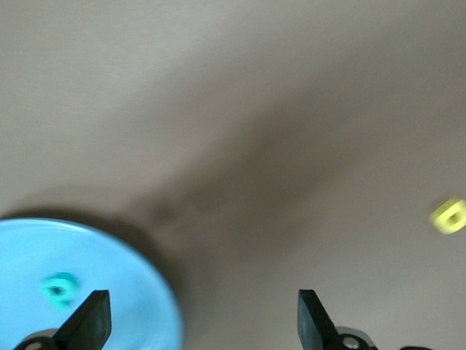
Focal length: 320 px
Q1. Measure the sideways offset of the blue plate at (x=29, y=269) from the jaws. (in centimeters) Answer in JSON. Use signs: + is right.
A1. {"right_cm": -14.4}

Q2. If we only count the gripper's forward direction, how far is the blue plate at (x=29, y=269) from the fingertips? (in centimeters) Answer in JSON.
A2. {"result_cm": 8.3}

